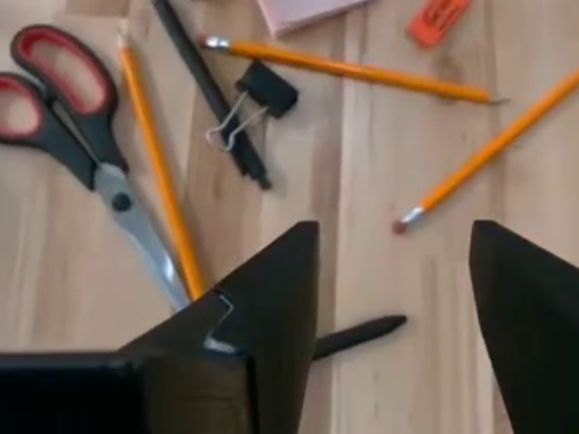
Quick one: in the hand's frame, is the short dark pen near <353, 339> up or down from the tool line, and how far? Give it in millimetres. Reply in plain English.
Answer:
Should be 139 millimeters down.
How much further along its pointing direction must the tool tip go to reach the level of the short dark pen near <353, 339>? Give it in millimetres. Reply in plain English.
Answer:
146 millimeters in the pointing direction.
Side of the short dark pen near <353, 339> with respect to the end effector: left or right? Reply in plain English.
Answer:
Left, as far as I can tell.
